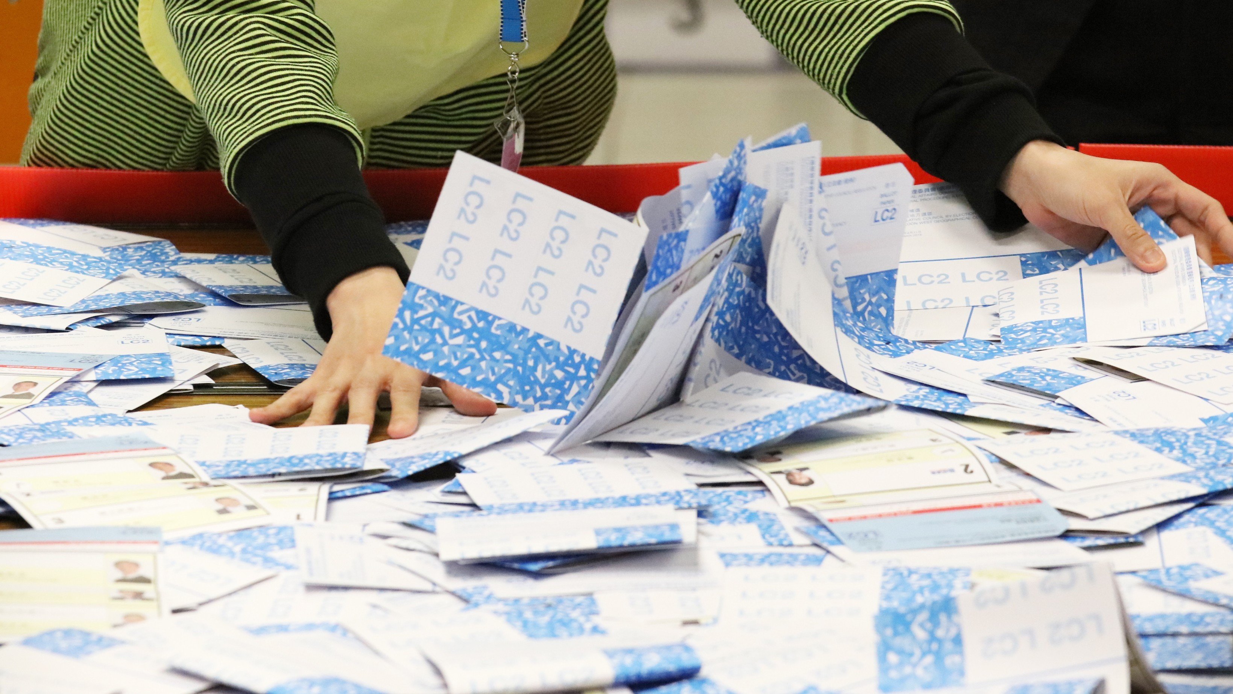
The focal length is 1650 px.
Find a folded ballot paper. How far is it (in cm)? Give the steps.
Location: (240, 282)
Opposite edges: (173, 268), (302, 300)
Apparent size = sqrt((302 - 173)^2 + (300 - 268)^2) = 133 px
True size: about 11.0 cm
Depth = focal length * true size / apparent size = 1650 * 11.0 / 133 = 136.5 cm
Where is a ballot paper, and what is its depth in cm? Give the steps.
Location: (901, 491)
Opposite edges: (746, 464), (1064, 520)
Apparent size = sqrt((1064 - 746)^2 + (520 - 464)^2) = 323 px
True size: about 18.2 cm
Depth = focal length * true size / apparent size = 1650 * 18.2 / 323 = 93.0 cm
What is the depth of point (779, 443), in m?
0.998
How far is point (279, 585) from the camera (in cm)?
84.8
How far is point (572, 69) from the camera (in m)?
1.664
